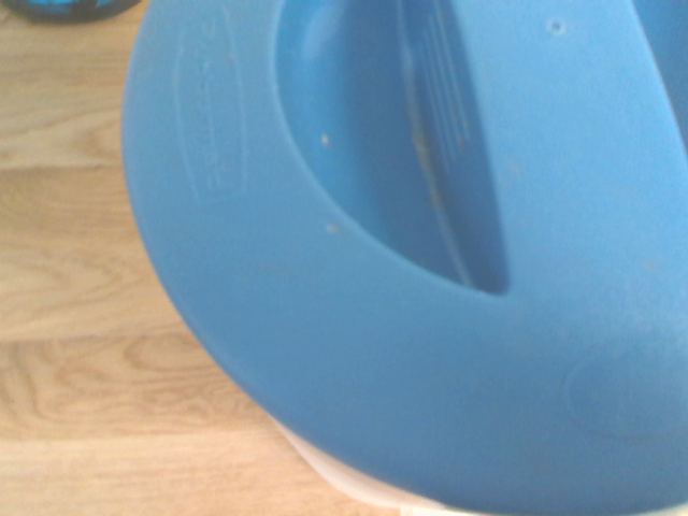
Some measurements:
camera range to the point at (x=34, y=326) (cm): 34
distance camera to the point at (x=10, y=488) (cm): 31
the point at (x=2, y=42) distance to camera (cm): 40
estimated depth of the point at (x=105, y=332) (cm): 34
camera-to-point at (x=243, y=475) distance (cm): 31
the point at (x=123, y=479) depth (from camera) (cm): 31
